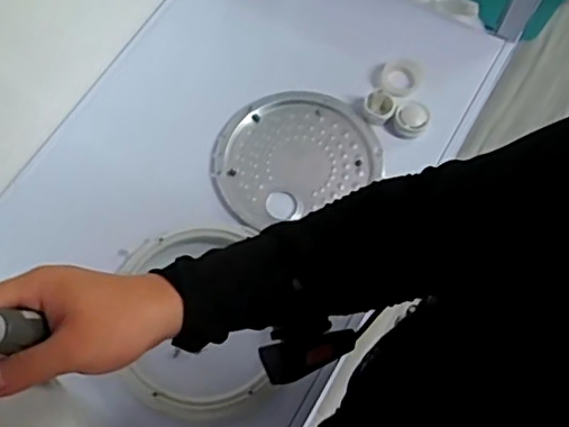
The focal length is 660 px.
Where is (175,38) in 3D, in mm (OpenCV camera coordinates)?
(-151, -243, 917)

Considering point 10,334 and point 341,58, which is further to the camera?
point 341,58

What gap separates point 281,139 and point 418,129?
155 mm

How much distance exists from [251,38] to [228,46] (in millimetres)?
36

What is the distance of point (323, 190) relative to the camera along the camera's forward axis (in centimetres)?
73.9

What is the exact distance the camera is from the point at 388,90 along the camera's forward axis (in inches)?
30.90

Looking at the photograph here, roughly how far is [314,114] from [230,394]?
1.105 ft

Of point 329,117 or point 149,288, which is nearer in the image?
point 149,288

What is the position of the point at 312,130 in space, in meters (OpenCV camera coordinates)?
(0.032, -0.095, 0.771)

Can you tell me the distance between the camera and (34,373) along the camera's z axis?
392 mm

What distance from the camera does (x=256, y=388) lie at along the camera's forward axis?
0.627 m

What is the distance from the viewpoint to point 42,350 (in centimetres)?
39.2

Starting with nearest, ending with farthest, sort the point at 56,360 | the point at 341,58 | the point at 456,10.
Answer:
the point at 56,360 < the point at 341,58 < the point at 456,10

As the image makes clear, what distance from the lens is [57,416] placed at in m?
0.439

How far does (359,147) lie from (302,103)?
0.087 meters

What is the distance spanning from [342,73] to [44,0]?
420 mm

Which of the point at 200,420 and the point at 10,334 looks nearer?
the point at 10,334

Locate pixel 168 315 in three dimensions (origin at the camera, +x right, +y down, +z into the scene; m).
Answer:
(-0.074, 0.065, 0.423)

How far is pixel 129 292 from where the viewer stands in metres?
0.426

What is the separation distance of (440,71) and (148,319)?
593 mm

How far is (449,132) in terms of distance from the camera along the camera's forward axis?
888 mm

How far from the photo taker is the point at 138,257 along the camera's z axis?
68.3 centimetres

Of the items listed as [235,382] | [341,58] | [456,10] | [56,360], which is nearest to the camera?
[56,360]
